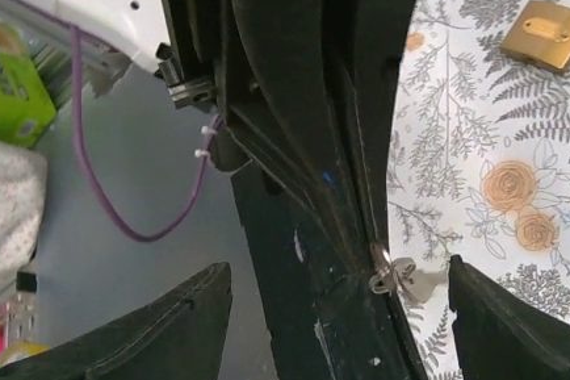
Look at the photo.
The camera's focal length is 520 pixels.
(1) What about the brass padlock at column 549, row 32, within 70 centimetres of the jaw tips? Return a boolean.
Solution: true
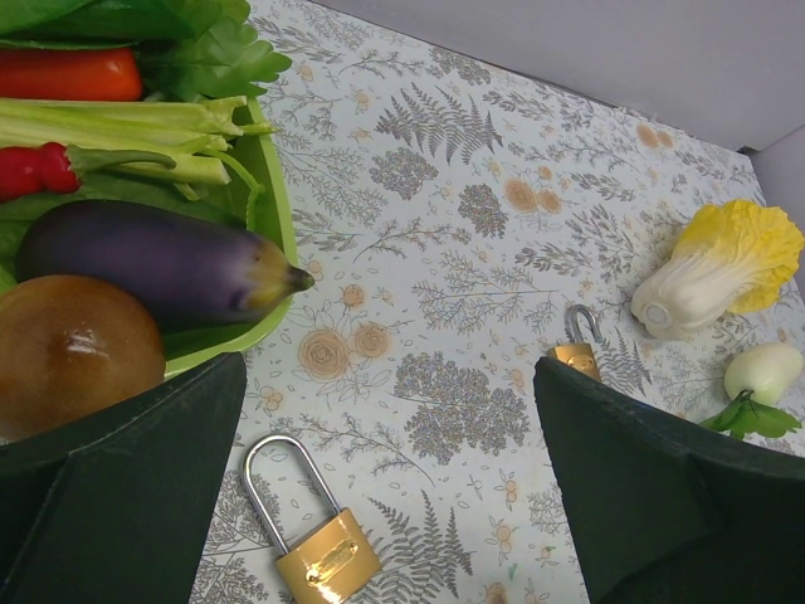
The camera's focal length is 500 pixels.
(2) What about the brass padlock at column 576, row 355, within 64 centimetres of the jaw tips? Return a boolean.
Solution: true
